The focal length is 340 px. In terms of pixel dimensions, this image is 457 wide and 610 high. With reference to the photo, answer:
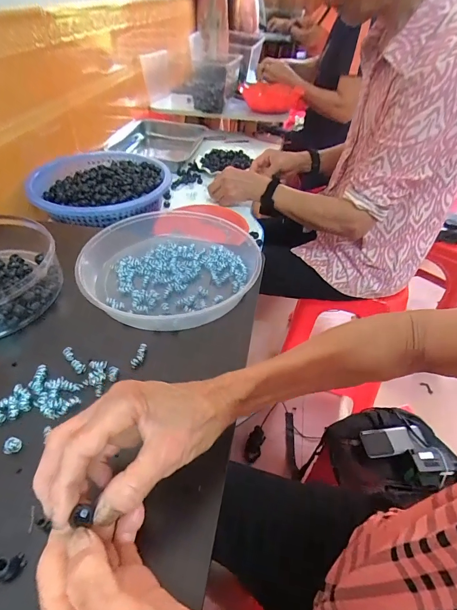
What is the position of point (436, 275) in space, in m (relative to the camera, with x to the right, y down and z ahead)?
(0.902, -0.126, 1.485)

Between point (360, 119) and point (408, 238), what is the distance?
0.27m

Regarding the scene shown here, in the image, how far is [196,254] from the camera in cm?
50.7

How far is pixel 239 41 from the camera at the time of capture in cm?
174.9

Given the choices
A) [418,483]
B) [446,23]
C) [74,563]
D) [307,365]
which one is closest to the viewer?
[74,563]

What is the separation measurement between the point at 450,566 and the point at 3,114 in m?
1.50

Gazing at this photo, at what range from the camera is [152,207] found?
2.243 feet

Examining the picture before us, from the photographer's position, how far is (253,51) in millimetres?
1582

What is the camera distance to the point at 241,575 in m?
0.43

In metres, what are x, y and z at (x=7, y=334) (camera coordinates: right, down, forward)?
(-0.254, 0.033, 0.395)

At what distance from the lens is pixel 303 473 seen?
0.92m

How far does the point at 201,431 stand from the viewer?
0.760 ft

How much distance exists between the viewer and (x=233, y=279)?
46.8 cm

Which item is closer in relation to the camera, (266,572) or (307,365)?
(307,365)

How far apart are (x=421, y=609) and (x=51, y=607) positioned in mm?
235

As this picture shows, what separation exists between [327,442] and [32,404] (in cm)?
60.2

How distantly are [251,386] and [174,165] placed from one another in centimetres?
85.3

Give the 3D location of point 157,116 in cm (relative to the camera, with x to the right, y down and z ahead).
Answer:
(-26.4, -70.3, 127.7)

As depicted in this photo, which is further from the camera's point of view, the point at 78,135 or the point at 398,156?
the point at 78,135

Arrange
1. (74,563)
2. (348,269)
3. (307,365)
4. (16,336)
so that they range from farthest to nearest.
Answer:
(348,269) → (16,336) → (307,365) → (74,563)

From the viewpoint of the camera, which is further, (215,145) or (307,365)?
(215,145)

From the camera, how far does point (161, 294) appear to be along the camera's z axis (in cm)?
44.2

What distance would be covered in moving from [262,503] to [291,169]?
76.2 cm
